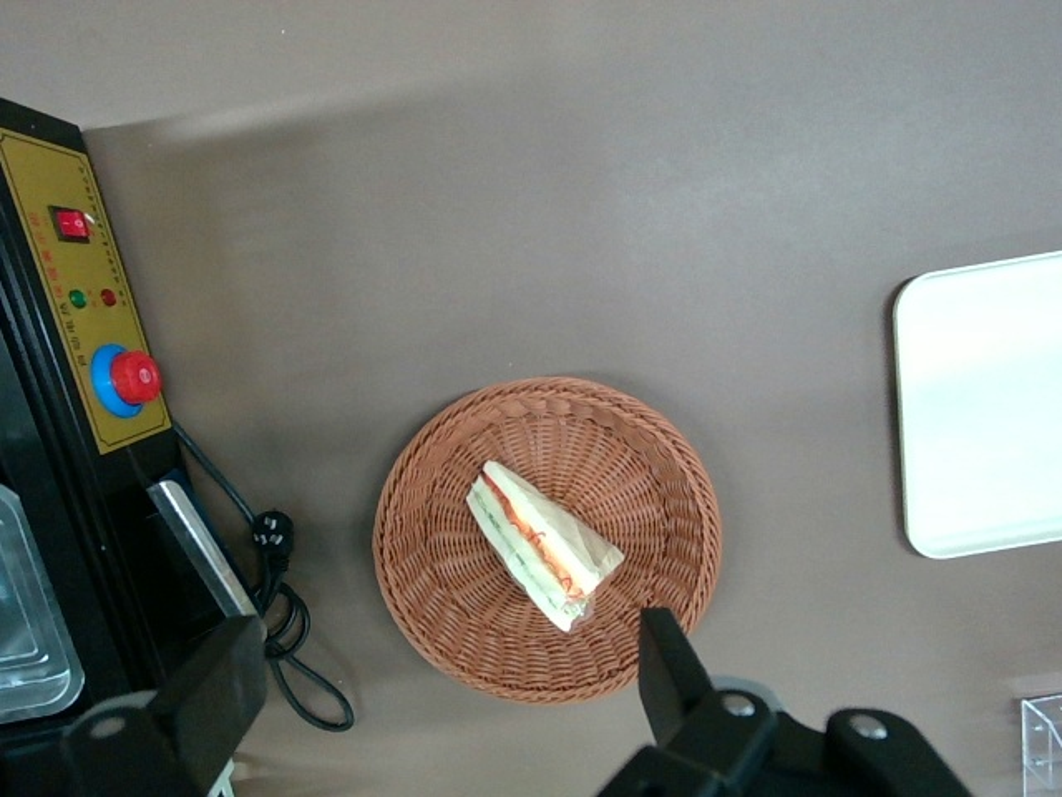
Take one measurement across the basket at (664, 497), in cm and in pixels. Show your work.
Actual span ~ 29.0 cm
Edges: (419, 650), (672, 425)
Span in the image = sqrt((672 - 419)**2 + (650 - 425)**2) = 339 px
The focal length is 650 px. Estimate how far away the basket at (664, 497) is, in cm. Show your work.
Depth = focal length * actual span / span in the image = 650 * 29.0 / 339 = 55.6 cm
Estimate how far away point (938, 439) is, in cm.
57.7
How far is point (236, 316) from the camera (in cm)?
55.5
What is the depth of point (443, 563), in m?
0.586
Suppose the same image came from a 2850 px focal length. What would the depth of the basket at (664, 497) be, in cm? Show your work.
Depth = focal length * actual span / span in the image = 2850 * 29.0 / 339 = 243.8 cm
